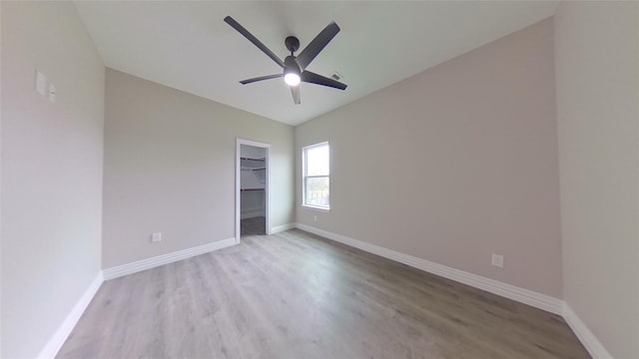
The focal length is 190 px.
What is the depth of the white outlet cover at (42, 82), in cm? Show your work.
Opposite edges: (41, 72), (41, 94)
Real span ≈ 14.5 cm
Span in the image = 94 - 72 = 22 px
Depth = focal length × real span / span in the image = 190 × 14.5 / 22 = 125.2 cm
